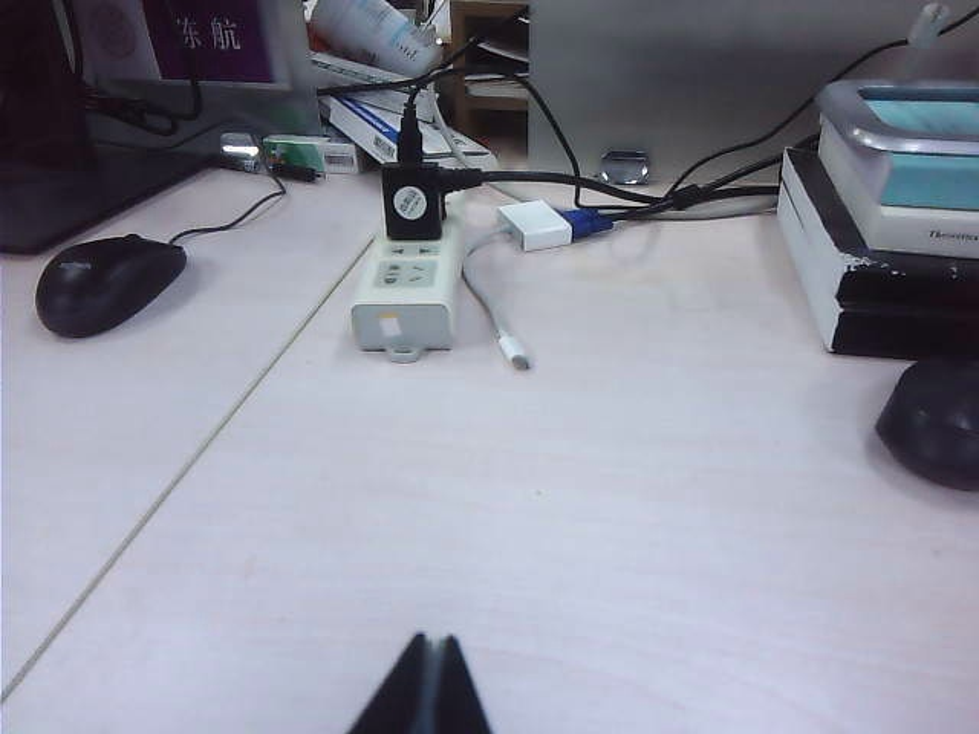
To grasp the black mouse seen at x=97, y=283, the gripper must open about 3.1 centimetres.
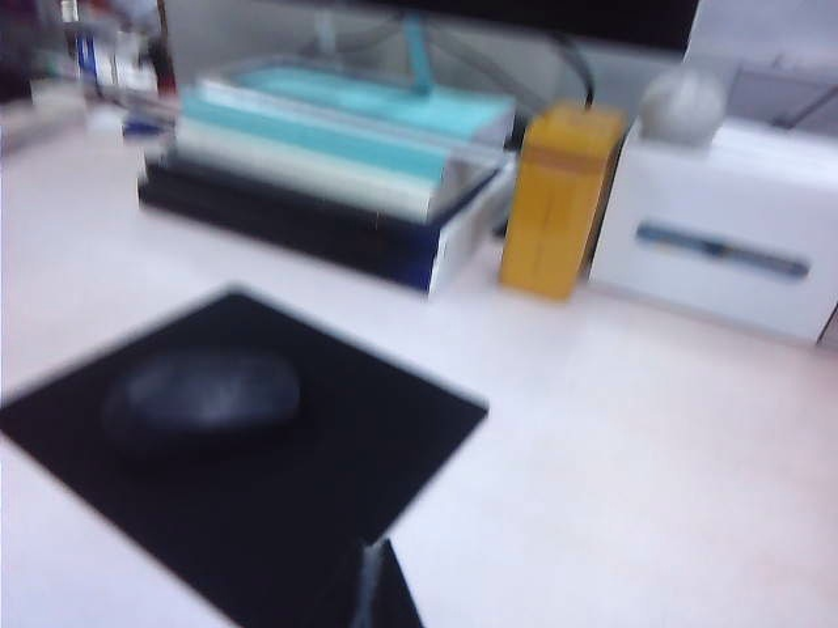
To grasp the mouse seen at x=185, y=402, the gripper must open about 5.9 centimetres.
